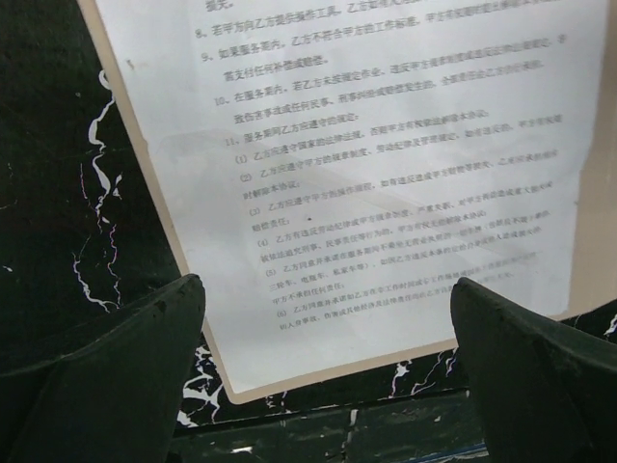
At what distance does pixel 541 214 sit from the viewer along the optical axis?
0.26m

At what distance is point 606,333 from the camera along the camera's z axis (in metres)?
0.34

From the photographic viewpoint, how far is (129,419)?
9.7 cm

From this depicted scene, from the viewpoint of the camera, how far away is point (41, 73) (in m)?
0.17

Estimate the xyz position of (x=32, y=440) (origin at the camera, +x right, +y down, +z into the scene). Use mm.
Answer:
(-43, 33, 67)

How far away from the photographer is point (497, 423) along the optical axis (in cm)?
10.5

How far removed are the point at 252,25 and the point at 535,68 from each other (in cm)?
14.9

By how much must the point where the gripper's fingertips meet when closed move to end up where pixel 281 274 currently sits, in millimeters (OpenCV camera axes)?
(-21, 4, 77)

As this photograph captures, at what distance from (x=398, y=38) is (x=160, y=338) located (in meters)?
0.17

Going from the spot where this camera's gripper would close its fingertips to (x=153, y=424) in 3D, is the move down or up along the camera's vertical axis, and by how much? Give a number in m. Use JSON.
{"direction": "down", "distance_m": 0.031}

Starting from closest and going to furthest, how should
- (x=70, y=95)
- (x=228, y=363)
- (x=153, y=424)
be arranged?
(x=153, y=424)
(x=70, y=95)
(x=228, y=363)

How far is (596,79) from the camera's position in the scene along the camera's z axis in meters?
0.22

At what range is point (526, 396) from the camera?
89 mm

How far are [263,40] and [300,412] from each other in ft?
0.71

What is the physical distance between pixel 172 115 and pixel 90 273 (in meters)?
0.08

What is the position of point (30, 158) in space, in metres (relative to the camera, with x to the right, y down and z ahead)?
(-0.113, -0.030, 0.175)

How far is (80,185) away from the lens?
7.23 inches

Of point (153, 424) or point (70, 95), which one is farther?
point (70, 95)

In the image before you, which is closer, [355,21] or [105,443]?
[105,443]

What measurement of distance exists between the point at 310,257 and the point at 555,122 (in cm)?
16.0

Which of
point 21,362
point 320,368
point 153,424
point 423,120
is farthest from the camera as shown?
point 320,368

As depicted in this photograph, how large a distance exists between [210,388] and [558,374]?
20.4cm

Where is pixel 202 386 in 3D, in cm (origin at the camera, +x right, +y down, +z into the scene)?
(-6.0, 8.8, 23.9)

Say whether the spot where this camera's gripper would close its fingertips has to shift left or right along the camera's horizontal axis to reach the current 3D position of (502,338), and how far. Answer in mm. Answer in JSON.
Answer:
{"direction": "right", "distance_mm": 42}

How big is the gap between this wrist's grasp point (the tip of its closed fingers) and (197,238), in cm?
8.5

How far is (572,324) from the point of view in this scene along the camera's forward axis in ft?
1.04

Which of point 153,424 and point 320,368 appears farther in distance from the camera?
point 320,368
